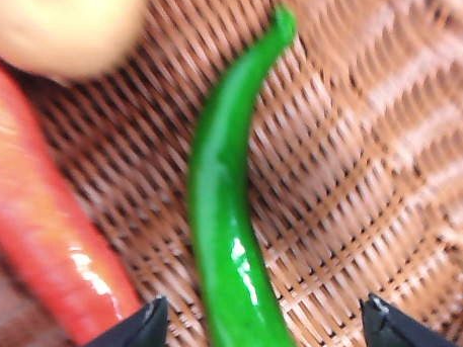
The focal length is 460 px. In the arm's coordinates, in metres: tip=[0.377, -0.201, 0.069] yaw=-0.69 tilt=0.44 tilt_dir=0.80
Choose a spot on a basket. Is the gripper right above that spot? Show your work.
Basket: pixel (412, 147)
Where the gripper would land: (265, 304)
Offset right in the picture ~ 0.056 m
Offset up in the picture ~ 0.056 m
Picture right, in the arm's axes = (cos(yaw), sin(yaw)) = (cos(-0.69), sin(-0.69)) = (0.771, -0.637)
Picture up, in the arm's axes = (-sin(yaw), cos(yaw)) = (0.637, 0.771)
Move = offset right * picture right + offset up * picture up = 0.056 * (0.771, -0.637) + 0.056 * (0.637, 0.771) = (0.079, 0.008) m
New position = tip + move = (0.377, -0.201) + (0.079, 0.008) = (0.456, -0.193) m
Length of the move = sqrt(0.079**2 + 0.008**2) = 0.079 m
Lined up (within 0.02 m)? 0.079 >= 0.02, so no
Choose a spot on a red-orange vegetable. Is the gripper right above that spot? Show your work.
Red-orange vegetable: pixel (25, 197)
Where the gripper would land: (265, 304)
Offset right in the picture ~ -0.076 m
Offset up in the picture ~ 0.035 m
Picture right, in the arm's axes = (cos(yaw), sin(yaw)) = (cos(-0.69), sin(-0.69)) = (0.771, -0.637)
Picture up, in the arm's axes = (-sin(yaw), cos(yaw)) = (0.637, 0.771)
Move = offset right * picture right + offset up * picture up = -0.076 * (0.771, -0.637) + 0.035 * (0.637, 0.771) = (-0.036, 0.075) m
New position = tip + move = (0.377, -0.201) + (-0.036, 0.075) = (0.341, -0.126) m
Length of the move = sqrt((-0.036)**2 + 0.075**2) = 0.083 m
Lined up (within 0.02 m)? 0.083 >= 0.02, so no
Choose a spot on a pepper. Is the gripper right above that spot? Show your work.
Pepper: pixel (238, 269)
Where the gripper would land: (265, 304)
Offset right in the picture ~ -0.008 m
Offset up in the picture ~ 0.011 m
Picture right, in the arm's axes = (cos(yaw), sin(yaw)) = (cos(-0.69), sin(-0.69)) = (0.771, -0.637)
Picture up, in the arm's axes = (-sin(yaw), cos(yaw)) = (0.637, 0.771)
Move = offset right * picture right + offset up * picture up = -0.008 * (0.771, -0.637) + 0.011 * (0.637, 0.771) = (0.001, 0.014) m
New position = tip + move = (0.377, -0.201) + (0.001, 0.014) = (0.378, -0.187) m
Length of the move = sqrt(0.001**2 + 0.014**2) = 0.014 m
Lined up (within 0.02 m)? 0.014 < 0.02, so yes
